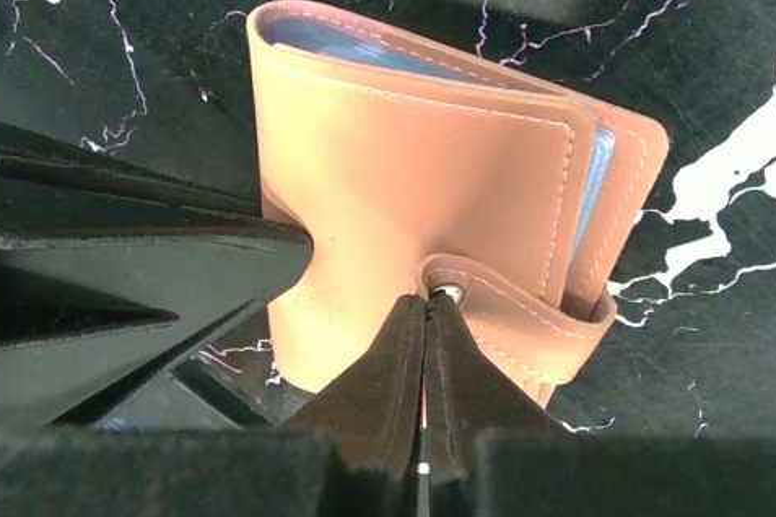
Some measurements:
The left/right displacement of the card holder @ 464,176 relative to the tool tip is 8 millimetres to the right.
